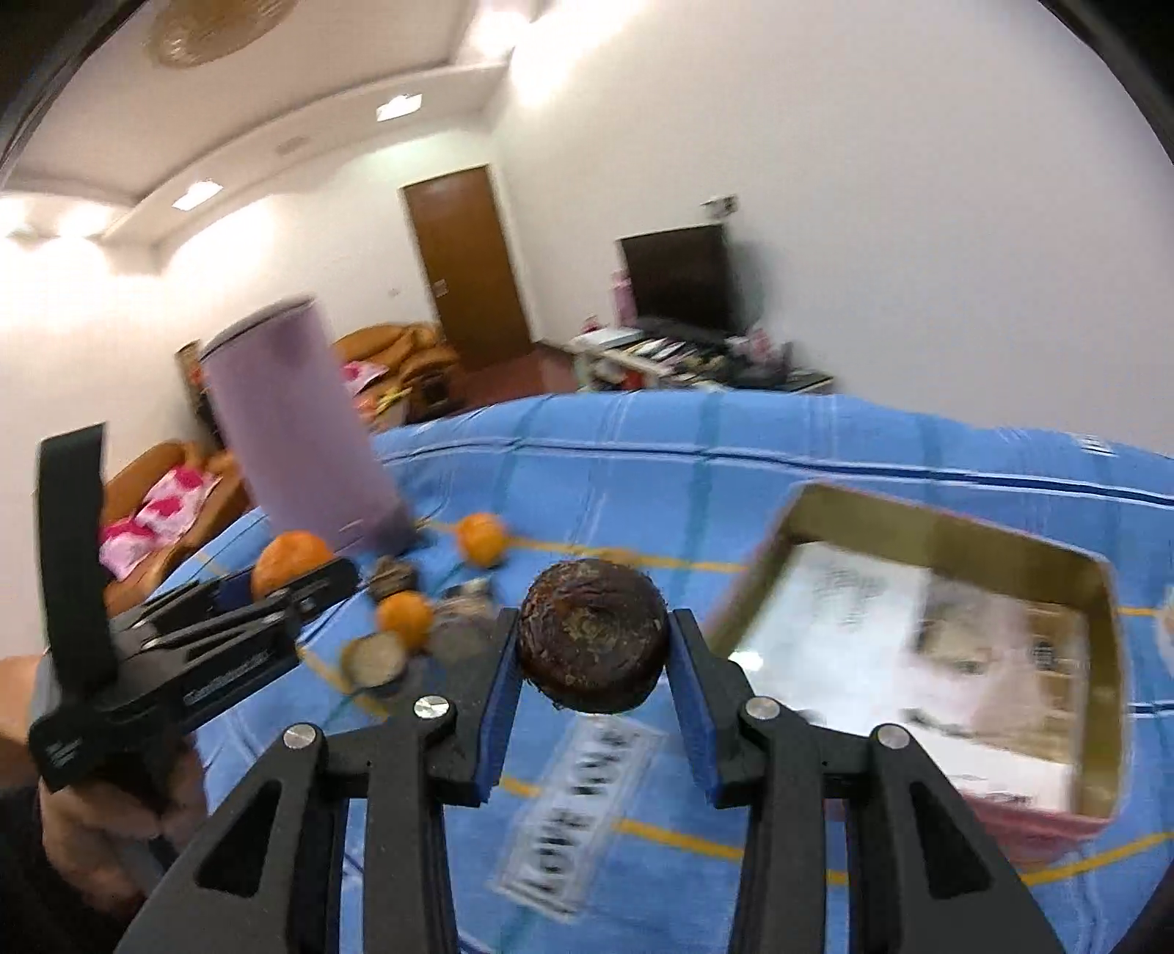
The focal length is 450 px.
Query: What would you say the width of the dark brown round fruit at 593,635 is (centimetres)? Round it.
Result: 4 centimetres or so.
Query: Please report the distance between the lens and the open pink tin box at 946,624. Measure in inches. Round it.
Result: Maybe 7 inches.
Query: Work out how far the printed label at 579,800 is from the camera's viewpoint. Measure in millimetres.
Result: It's 155 millimetres away.
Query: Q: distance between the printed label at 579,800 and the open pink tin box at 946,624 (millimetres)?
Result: Just about 199 millimetres.
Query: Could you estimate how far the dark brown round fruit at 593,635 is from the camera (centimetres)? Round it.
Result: Roughly 10 centimetres from the viewpoint.
